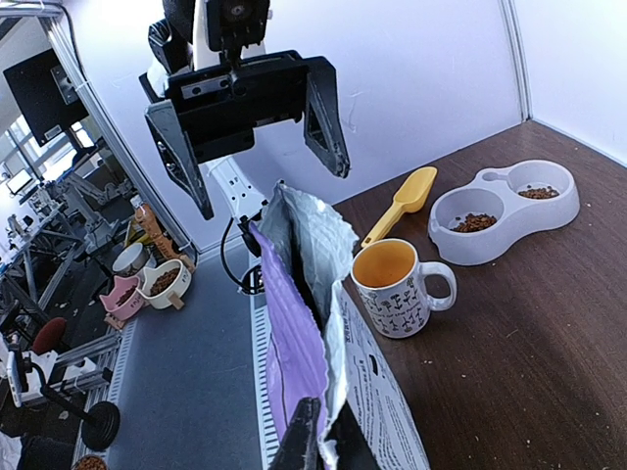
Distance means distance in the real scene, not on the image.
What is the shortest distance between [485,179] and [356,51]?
0.390 meters

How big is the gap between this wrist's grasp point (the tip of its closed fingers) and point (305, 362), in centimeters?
1.9

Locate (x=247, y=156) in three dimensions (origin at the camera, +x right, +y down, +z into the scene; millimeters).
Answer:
(-162, -175, 735)

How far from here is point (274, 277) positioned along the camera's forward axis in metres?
0.147

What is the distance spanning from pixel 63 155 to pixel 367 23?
14.396ft

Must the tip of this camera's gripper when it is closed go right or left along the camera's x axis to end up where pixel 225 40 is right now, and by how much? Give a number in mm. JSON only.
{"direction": "left", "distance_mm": 56}

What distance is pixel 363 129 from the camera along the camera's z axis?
0.757 meters

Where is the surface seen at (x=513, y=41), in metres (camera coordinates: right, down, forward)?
(0.518, -0.507, 0.675)

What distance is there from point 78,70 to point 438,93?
2.797 ft

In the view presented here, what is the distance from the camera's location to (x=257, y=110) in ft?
0.765

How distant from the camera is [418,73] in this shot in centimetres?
70.7

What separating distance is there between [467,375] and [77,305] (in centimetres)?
363.8

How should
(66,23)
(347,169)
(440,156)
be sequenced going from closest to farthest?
(347,169)
(66,23)
(440,156)

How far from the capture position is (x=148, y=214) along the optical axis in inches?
30.70

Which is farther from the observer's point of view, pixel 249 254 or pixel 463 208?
pixel 249 254

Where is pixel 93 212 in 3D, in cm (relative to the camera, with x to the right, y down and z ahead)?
(-92.9, -8.2, 115.8)

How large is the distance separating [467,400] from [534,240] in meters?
0.293

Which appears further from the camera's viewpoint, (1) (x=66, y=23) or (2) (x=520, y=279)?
(1) (x=66, y=23)

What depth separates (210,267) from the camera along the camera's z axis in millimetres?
780

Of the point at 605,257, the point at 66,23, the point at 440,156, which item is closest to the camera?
the point at 605,257

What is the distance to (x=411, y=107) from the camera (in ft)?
2.453

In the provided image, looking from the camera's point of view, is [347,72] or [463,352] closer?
[463,352]

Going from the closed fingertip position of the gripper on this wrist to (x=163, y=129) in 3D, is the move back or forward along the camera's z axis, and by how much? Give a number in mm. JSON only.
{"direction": "forward", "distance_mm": 84}

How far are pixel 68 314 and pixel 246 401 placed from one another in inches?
134.16

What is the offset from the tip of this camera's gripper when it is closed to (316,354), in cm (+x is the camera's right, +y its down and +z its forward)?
(-0.2, -1.6, 0.8)

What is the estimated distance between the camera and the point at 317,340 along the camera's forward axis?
0.101m

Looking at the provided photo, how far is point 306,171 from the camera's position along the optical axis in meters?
0.781
